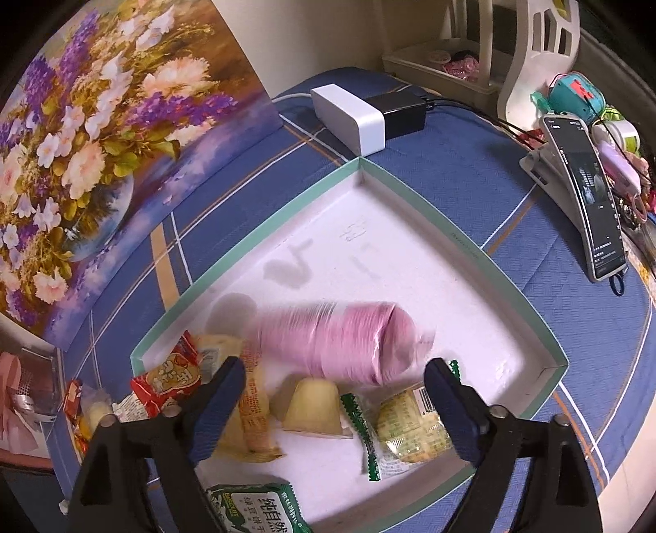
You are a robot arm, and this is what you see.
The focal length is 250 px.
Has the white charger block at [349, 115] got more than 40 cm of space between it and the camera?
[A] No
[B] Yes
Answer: [A]
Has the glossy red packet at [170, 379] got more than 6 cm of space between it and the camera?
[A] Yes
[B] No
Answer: [A]
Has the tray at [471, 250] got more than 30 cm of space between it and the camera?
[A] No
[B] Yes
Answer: [A]
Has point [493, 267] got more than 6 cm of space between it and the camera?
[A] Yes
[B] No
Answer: [A]
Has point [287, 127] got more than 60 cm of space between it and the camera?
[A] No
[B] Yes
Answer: [A]
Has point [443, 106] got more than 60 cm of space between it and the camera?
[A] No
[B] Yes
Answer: [A]
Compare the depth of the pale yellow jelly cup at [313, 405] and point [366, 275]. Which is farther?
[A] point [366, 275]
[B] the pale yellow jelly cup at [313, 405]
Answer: [A]
